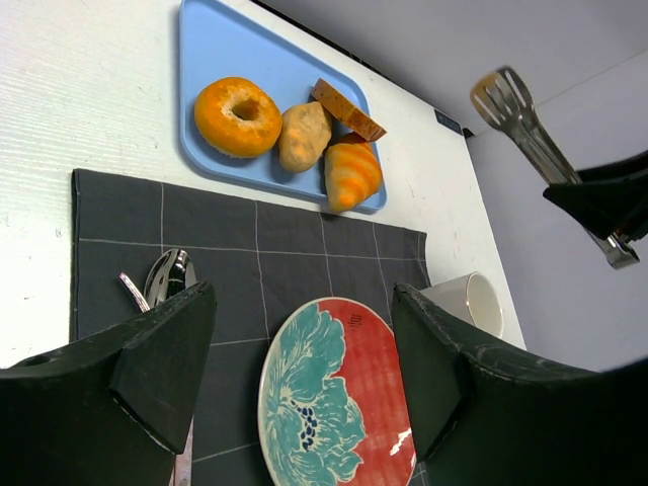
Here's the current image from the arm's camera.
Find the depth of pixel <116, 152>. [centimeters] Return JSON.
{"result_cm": 33.8}
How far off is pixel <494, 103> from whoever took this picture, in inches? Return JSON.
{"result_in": 17.0}
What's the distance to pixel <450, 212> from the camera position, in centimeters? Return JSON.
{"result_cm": 72.6}
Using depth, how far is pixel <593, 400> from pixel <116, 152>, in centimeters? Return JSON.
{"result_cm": 37.0}
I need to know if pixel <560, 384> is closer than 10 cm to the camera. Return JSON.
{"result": true}
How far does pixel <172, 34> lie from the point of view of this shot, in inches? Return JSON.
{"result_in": 16.5}
